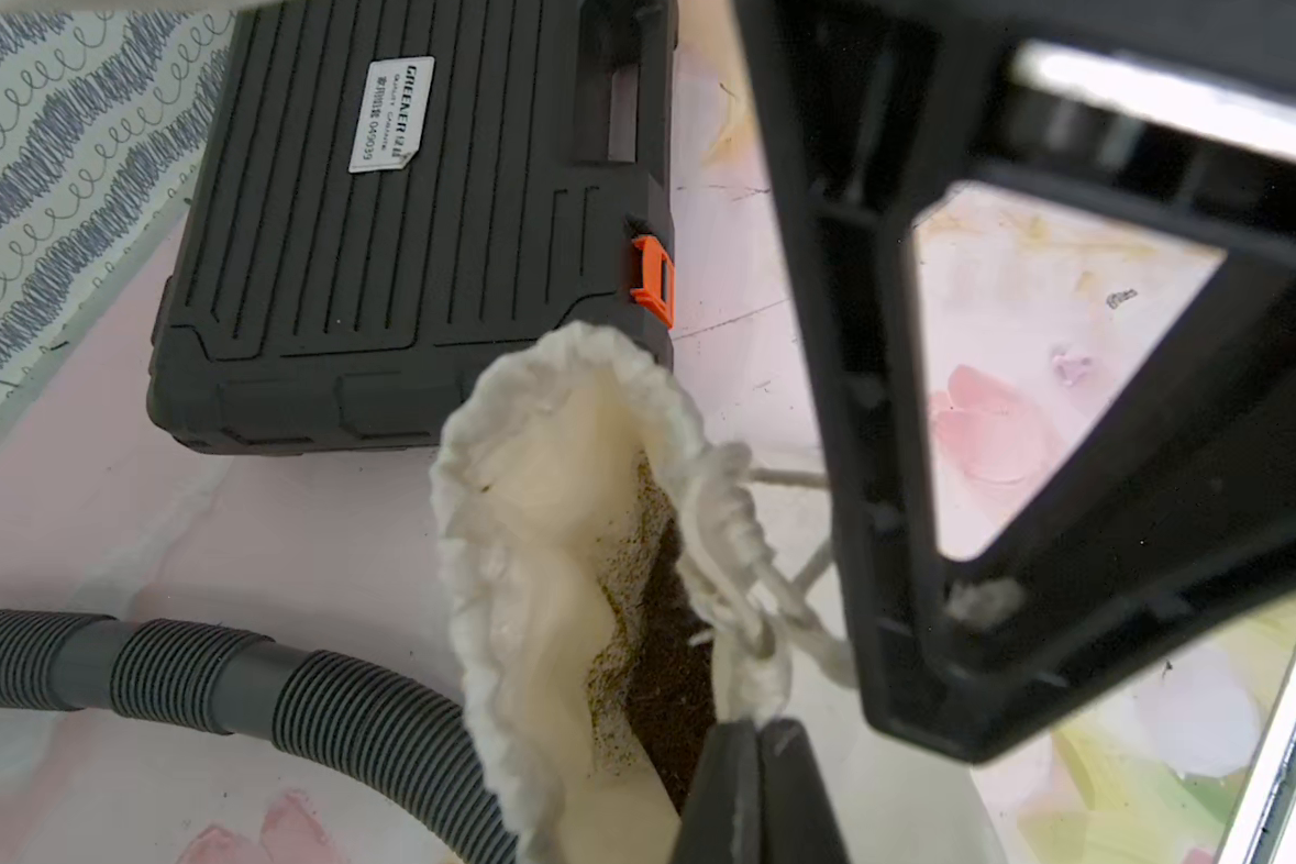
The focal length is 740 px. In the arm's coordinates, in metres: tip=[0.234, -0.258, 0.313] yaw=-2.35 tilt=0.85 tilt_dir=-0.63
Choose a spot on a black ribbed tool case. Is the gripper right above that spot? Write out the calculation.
Black ribbed tool case: at (430, 208)
Going straight down, the gripper lands at: (862, 679)
Error right in the image ≈ -0.213 m
Error up in the image ≈ 0.221 m
Image right, in the arm's axes = (cos(yaw), sin(yaw)) = (cos(-2.35), sin(-2.35)) = (-0.703, -0.711)
Image up, in the arm's axes = (-sin(yaw), cos(yaw)) = (0.711, -0.703)
Move = error right × image right + error up × image up = -0.213 × (-0.703, -0.711) + 0.221 × (0.711, -0.703) = (0.307, -0.004) m
Goal = tip + move = (0.234, -0.258) + (0.307, -0.004) = (0.541, -0.262) m
Length of the move = √(0.307² + (-0.004)²) = 0.307 m
Lined up (within 0.02 m)? 0.307 ≥ 0.02, so no
